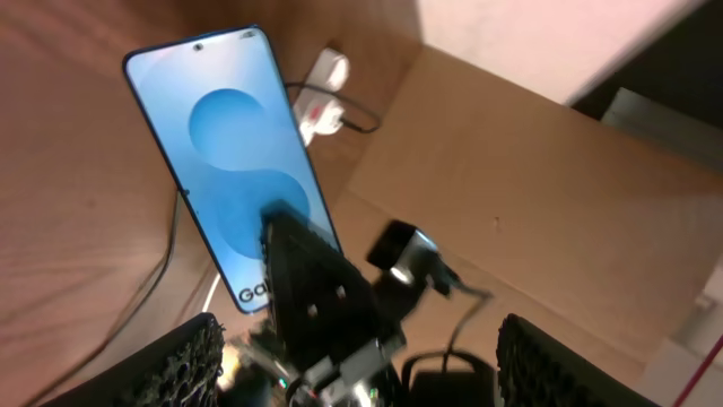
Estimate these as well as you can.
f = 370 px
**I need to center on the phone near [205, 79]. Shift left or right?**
left

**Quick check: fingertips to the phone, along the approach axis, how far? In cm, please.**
13.2 cm

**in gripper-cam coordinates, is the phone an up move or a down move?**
up

